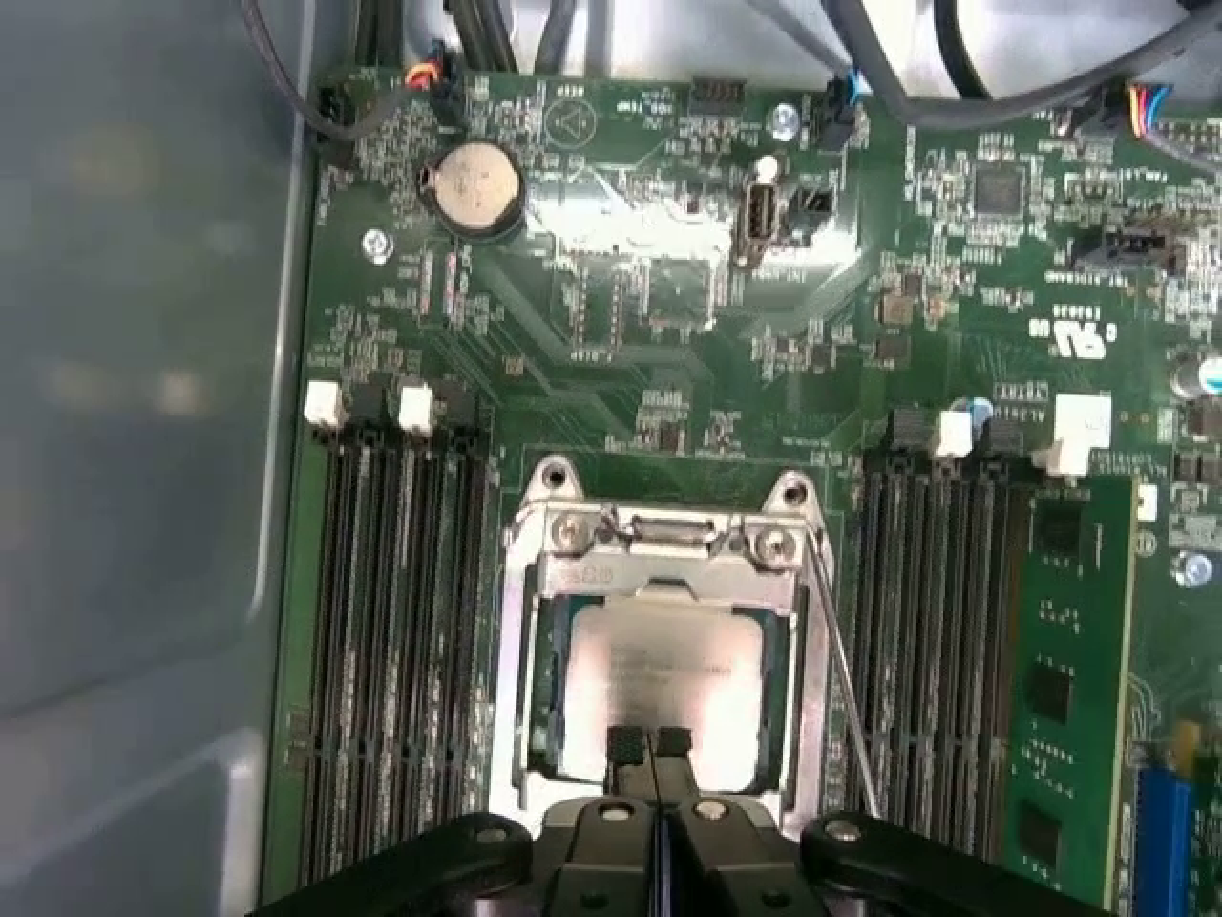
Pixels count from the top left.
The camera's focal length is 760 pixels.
- Given that the coin battery won't move, must the thin locking lever go left or right to reach it?
Options: left | right
- left
- Tell me whether the thin locking lever needs to go down or up in the image to reach the coin battery.
Options: up | down
- up
- Is the width of the coin battery over 0.04 m?
Options: No | Yes
- No
- Direction check: does moving the cpu cover located at x=659, y=545 to the thin locking lever mean going left or right in the image?
Options: right | left
- right
- To get the coin battery onto the cpu cover located at x=659, y=545, is the required image direction down or up?
Options: up | down
- down
